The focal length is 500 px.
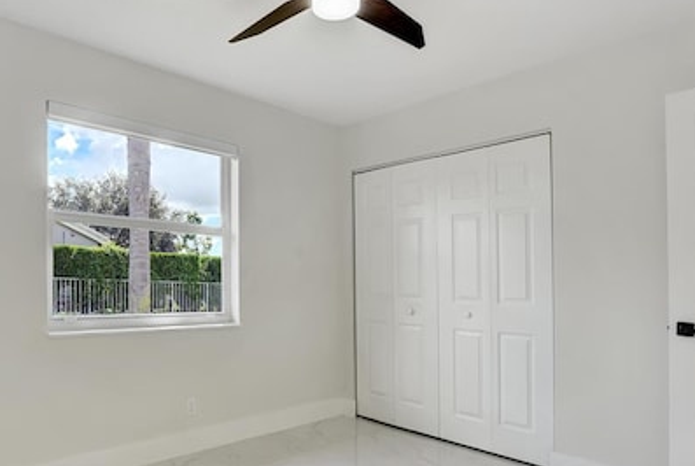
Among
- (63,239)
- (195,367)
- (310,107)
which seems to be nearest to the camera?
(63,239)

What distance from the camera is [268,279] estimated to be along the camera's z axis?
148 inches

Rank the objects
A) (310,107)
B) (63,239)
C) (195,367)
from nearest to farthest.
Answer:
(63,239) < (195,367) < (310,107)

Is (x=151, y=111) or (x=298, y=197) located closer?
(x=151, y=111)

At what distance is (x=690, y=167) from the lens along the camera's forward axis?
2758 mm

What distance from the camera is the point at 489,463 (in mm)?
3256

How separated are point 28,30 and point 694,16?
11.4 feet

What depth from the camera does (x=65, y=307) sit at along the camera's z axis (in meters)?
2.67

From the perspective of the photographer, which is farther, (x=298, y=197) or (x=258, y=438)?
(x=298, y=197)

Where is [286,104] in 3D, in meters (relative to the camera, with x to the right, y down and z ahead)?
(-0.50, -0.98, 3.93)

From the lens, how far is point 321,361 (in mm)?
4098

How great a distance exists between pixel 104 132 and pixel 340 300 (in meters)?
2.32

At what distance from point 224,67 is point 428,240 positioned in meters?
1.90

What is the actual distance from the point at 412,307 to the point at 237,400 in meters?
1.51

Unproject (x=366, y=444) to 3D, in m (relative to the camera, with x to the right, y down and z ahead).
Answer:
(0.12, 1.52, 3.50)

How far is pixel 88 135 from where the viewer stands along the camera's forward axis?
289 cm

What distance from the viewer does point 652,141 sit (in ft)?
9.88

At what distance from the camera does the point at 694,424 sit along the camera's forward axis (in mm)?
2608

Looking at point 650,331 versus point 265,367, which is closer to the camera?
point 650,331

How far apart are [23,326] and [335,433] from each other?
232 centimetres

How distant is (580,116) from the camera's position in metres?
3.26

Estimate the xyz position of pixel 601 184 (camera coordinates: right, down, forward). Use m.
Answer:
(1.42, -0.26, 3.15)

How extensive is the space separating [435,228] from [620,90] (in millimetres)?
1352
